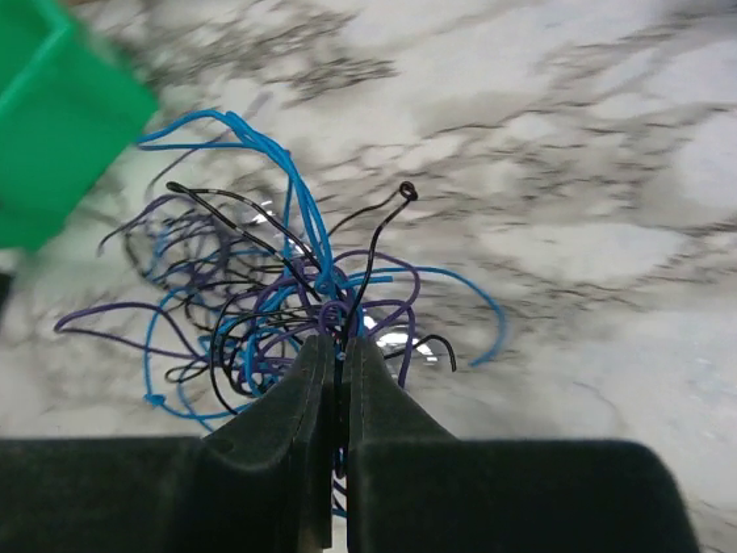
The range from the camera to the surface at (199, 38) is 36 centimeters.
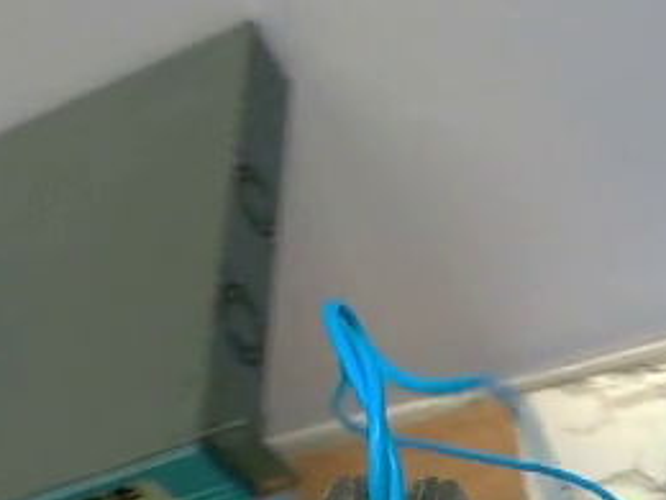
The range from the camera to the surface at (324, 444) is 76 centimeters.
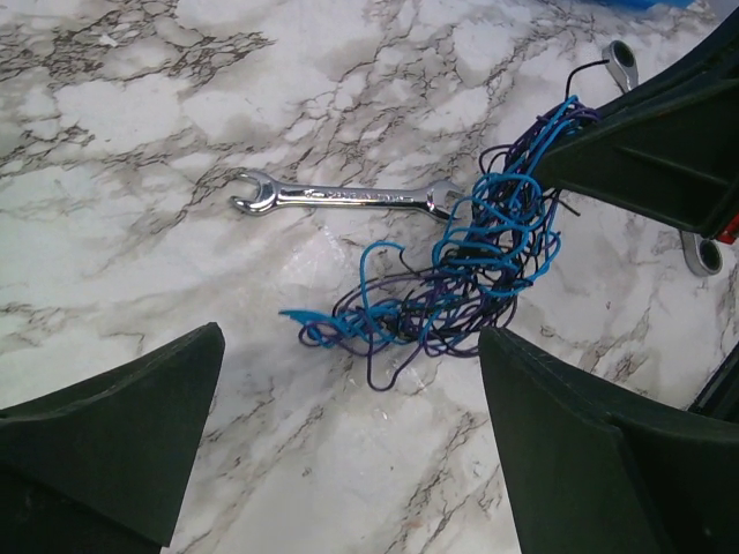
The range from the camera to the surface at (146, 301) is 22 centimeters.
